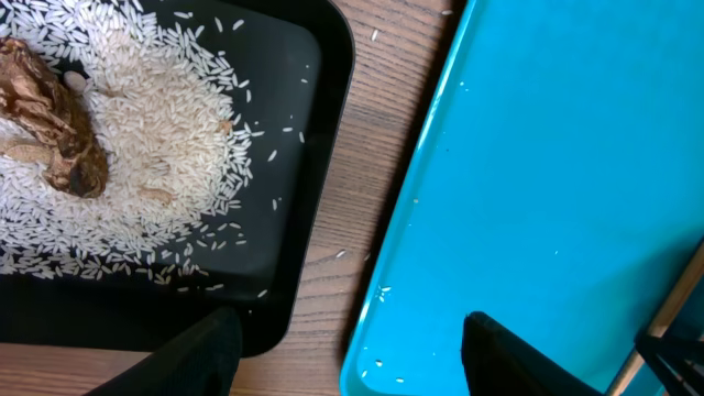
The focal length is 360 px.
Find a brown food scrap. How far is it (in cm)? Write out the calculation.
Position in the image: (40, 105)
Endpoints: (29, 131), (75, 99)
Size in pixels = √((75 - 29)² + (131 - 99)²) = 56 px
Actual size ≈ 2.4 cm
Depth = focal length × actual size / size in pixels = 360 × 2.4 / 56 = 15.4 cm
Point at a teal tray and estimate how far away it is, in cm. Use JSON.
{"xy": [546, 229], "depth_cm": 25.1}
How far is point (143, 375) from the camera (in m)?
0.06
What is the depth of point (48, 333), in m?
0.18
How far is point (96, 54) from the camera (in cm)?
16.5
